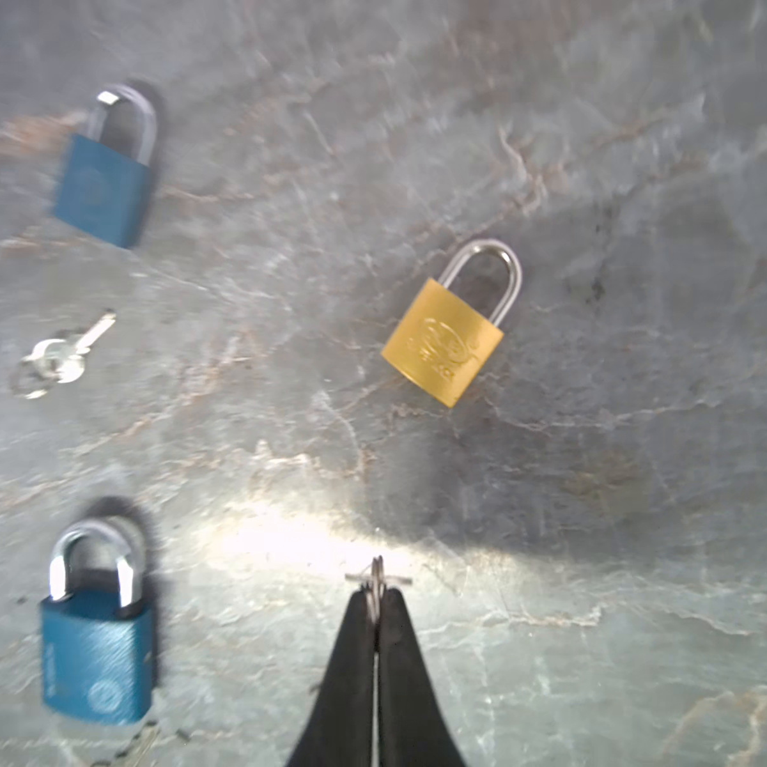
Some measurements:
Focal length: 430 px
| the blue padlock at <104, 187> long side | 0.043 m |
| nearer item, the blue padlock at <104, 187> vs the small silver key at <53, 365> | The blue padlock |
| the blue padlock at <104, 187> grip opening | 0.024 m |
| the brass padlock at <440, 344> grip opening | 0.024 m |
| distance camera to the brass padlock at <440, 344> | 0.115 m |
